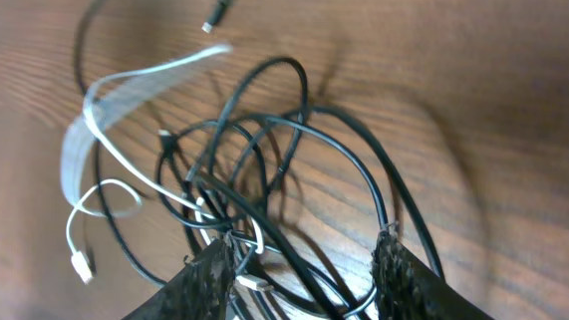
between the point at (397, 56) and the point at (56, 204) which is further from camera The point at (56, 204), by depth.
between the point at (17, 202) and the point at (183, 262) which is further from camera The point at (17, 202), by depth.
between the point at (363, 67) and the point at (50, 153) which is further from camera The point at (50, 153), by depth.
